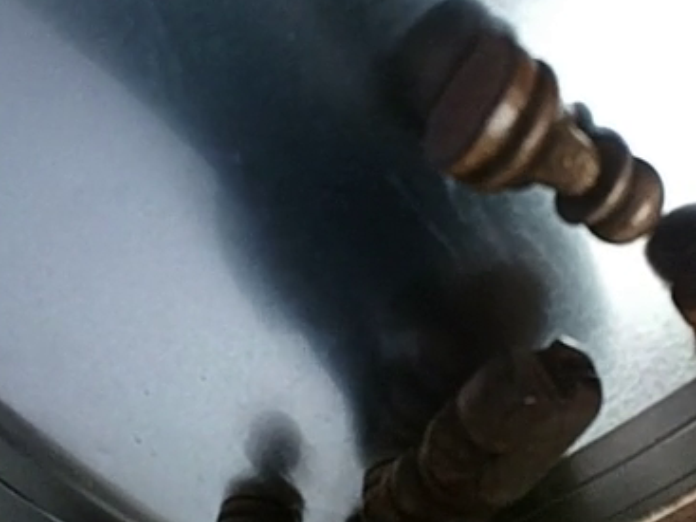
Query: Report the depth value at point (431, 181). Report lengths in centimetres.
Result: 7.7 cm
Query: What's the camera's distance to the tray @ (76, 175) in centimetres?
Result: 8.1 cm
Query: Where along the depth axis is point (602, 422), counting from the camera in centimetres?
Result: 9.6 cm
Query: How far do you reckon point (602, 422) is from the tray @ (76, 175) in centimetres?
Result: 8.7 cm
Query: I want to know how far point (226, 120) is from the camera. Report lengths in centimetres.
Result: 7.5 cm
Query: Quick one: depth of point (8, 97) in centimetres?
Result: 7.6 cm
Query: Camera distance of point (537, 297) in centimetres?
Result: 8.5 cm
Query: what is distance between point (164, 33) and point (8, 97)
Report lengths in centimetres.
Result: 2.5 cm
